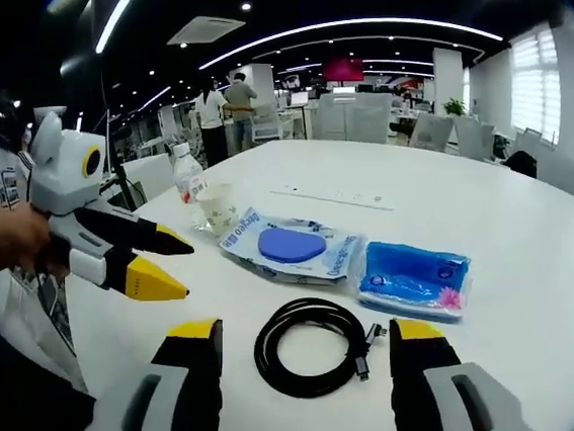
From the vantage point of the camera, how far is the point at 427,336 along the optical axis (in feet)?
0.23

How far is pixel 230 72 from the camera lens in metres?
4.76

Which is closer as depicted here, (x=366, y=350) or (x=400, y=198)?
(x=366, y=350)

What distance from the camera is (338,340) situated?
0.20m

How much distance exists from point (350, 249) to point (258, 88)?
5761 mm

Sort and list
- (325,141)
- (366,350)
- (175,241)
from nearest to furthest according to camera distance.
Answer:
(366,350)
(175,241)
(325,141)

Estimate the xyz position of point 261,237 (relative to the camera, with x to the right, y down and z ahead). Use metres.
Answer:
(-0.043, 0.037, 0.358)

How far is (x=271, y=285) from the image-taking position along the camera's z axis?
281mm

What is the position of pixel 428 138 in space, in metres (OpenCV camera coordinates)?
(1.055, -0.604, 1.279)

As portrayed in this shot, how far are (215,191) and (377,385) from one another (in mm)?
388

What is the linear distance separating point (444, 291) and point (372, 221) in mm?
208

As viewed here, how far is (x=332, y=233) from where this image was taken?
34.4 cm

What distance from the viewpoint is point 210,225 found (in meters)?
0.40

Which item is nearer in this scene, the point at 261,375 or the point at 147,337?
the point at 261,375

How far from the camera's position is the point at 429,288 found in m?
0.20

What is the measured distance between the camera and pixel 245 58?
14.778ft

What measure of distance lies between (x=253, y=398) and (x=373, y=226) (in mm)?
330

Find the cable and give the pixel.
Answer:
[311,345]
